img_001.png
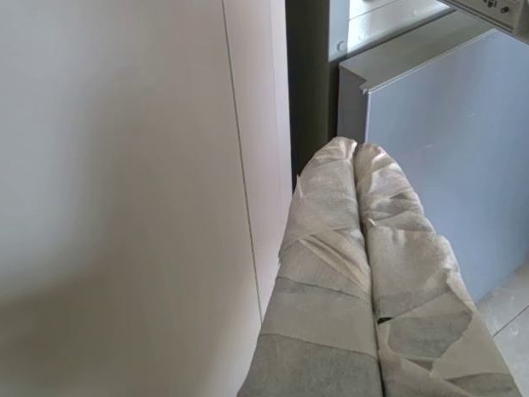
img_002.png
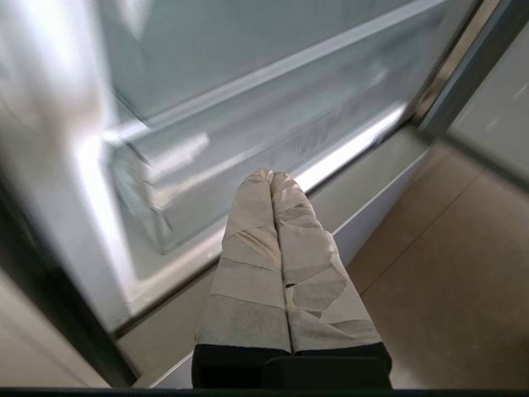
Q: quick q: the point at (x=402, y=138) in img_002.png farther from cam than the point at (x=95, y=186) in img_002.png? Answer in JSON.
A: {"estimate": true}
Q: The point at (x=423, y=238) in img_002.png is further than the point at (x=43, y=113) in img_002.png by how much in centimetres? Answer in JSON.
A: {"estimate_cm": 127}
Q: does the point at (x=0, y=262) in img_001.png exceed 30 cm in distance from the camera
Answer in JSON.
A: {"estimate": true}
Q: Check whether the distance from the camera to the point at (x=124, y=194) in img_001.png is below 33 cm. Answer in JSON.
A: {"estimate": false}
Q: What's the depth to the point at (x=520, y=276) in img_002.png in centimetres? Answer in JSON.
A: {"estimate_cm": 109}
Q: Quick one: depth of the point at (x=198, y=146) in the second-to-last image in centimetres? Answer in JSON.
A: {"estimate_cm": 56}
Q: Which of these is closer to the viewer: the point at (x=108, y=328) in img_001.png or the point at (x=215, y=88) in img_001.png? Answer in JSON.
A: {"estimate": "point at (x=215, y=88) in img_001.png"}
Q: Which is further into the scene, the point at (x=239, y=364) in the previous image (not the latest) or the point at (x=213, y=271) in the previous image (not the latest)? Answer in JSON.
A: {"estimate": "point at (x=239, y=364) in the previous image (not the latest)"}
